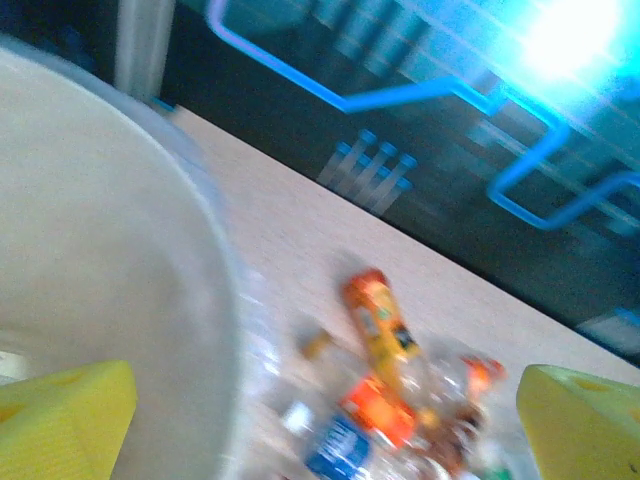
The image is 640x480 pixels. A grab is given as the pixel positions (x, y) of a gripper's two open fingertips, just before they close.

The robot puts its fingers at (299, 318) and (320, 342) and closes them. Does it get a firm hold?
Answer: No

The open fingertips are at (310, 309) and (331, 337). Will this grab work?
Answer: No

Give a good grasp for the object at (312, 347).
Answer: [[300, 337], [321, 362]]

